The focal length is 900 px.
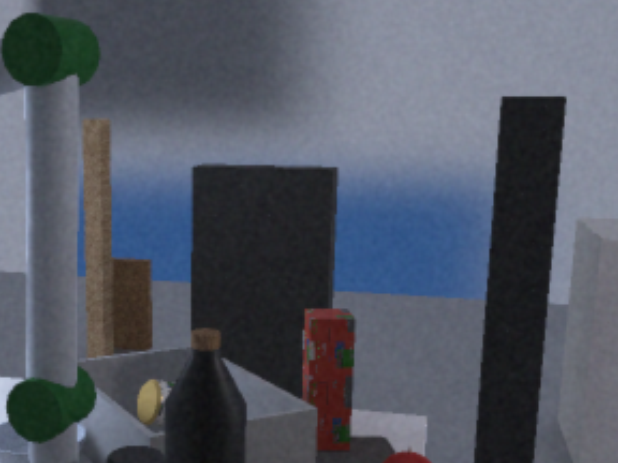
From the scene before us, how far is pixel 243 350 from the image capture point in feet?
9.65

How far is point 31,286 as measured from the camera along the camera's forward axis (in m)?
1.07

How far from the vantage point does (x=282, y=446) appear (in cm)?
125.0

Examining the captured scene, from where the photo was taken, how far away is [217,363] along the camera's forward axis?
92.0cm

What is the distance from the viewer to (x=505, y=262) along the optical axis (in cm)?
263.6

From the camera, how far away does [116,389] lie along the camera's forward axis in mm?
1499

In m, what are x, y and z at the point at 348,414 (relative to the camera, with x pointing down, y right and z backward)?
(0.292, 0.062, -1.429)

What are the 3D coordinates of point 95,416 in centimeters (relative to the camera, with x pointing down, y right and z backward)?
(27.8, -31.8, -130.6)

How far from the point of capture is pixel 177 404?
2.978 feet

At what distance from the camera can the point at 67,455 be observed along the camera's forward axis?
3.623 feet

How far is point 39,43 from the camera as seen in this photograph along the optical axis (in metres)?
1.00
